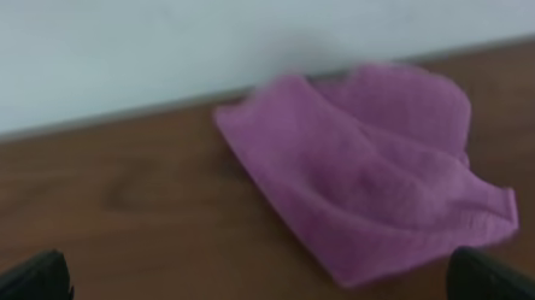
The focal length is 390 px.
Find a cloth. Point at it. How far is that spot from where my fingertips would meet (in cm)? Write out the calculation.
Where the fingertips would meet: pixel (251, 279), depth ≈ 9.5 cm
Cloth: pixel (347, 145), depth ≈ 31.4 cm
Ahead = object depth − fingertip depth = 31.4 − 9.5 = 21.9 cm
Right of the fingertips ≈ 7.7 cm
Down from the fingertips ≈ -2.7 cm
Total distance = √(ahead² + right² + down²) = √(21.9² + 7.7² + (-2.7)²) = 23.4 cm
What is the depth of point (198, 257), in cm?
29.0
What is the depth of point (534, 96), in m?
0.367
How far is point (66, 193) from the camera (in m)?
0.326
